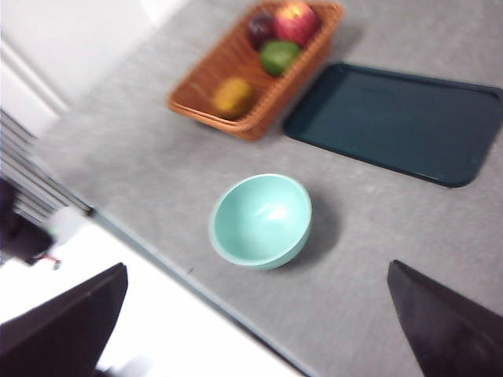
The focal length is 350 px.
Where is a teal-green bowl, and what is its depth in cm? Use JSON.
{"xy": [261, 219], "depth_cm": 44.7}
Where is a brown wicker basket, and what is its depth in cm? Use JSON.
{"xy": [233, 58], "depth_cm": 64.4}
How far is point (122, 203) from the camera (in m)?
0.569
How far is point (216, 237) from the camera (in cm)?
39.5
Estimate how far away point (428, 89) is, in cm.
49.4
